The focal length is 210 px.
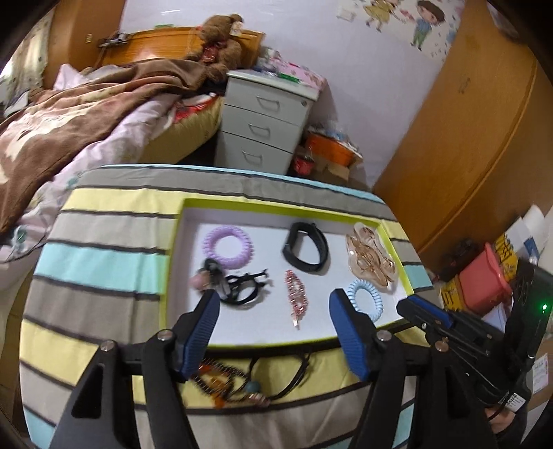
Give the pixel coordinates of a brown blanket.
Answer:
[86, 114]

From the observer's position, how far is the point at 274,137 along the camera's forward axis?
902 mm

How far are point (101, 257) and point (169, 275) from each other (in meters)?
0.10

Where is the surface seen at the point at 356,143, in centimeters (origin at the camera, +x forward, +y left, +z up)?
(124.0, -55.2, 62.5)

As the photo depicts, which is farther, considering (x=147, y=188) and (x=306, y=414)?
(x=147, y=188)

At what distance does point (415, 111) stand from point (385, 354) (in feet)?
4.95

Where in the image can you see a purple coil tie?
(228, 247)

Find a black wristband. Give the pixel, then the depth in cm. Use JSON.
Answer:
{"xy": [306, 247], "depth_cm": 26.2}

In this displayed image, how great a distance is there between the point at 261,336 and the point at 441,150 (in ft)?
3.30

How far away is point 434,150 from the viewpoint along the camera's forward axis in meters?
0.71

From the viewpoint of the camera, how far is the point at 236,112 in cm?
83.8

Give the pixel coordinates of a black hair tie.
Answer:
(242, 292)

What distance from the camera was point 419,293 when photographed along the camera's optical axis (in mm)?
274

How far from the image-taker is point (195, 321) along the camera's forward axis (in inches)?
3.28

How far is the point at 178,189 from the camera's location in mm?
266

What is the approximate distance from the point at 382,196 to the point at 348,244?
1136 millimetres

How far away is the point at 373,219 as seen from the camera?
14.19 inches

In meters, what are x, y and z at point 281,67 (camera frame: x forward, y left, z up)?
(0.879, -0.045, 0.919)

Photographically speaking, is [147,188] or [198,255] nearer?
[198,255]

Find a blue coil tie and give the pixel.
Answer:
[378,297]

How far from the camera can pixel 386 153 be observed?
48.16 inches

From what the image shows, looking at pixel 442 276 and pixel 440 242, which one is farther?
pixel 442 276

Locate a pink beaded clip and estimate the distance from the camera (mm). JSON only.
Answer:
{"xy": [296, 294], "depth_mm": 213}
